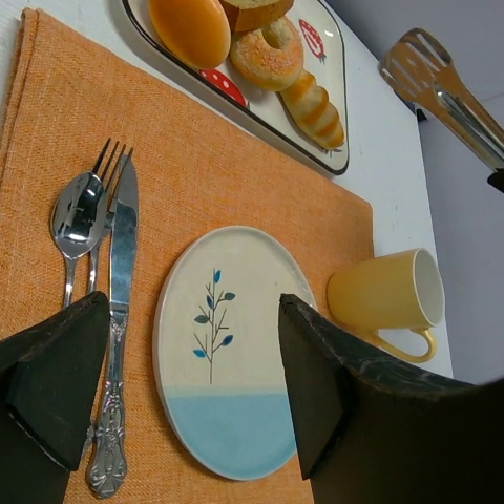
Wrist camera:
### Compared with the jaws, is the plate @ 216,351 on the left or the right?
right

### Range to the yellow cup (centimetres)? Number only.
40.5

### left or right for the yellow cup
right

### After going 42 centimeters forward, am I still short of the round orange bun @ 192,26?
no

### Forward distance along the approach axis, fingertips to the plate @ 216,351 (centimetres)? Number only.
6.7

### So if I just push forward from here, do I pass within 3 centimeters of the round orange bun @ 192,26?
yes

